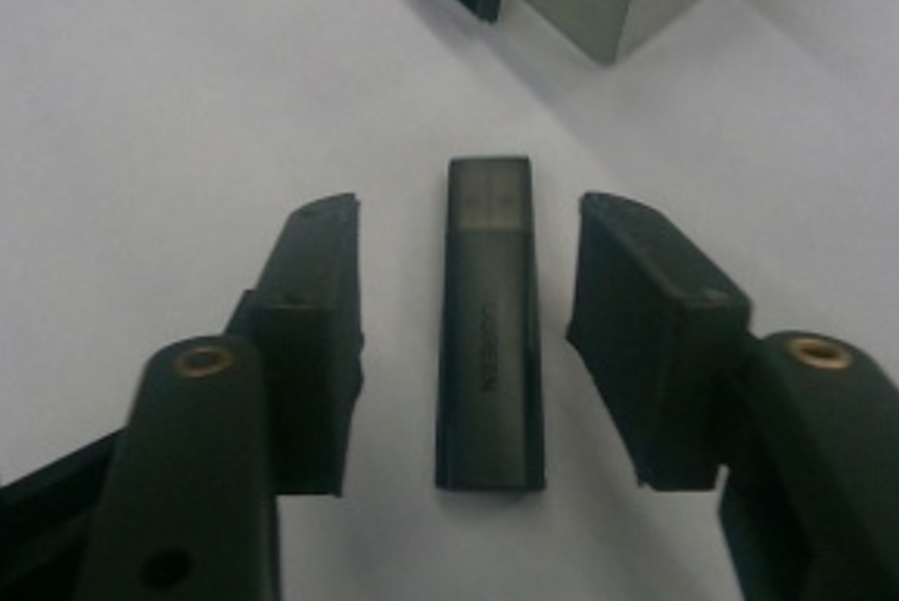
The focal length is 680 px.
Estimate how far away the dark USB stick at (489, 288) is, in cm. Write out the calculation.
Physical size ≈ 5.9 cm
Endpoints: (489, 160), (489, 487)
Size in pixels = 487 - 160 = 327 px
Depth = focal length * physical size / size in pixels = 680 * 5.9 / 327 = 12.3 cm
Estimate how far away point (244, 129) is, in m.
0.146
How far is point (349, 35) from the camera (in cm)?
15.1
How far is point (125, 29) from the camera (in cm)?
15.9
